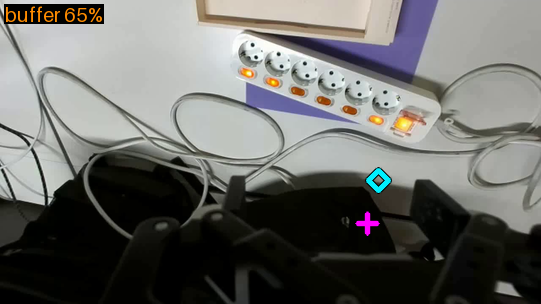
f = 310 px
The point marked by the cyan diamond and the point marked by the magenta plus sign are 3.5 in apart.
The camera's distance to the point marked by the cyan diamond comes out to 22.6 in.
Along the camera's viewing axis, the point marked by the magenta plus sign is 21.1 in out.
